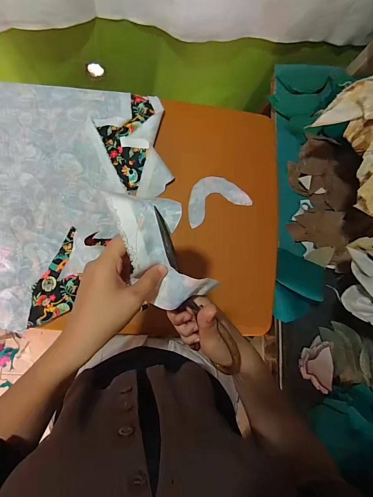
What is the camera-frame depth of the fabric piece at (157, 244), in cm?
29.1
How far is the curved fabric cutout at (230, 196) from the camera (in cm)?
59.1
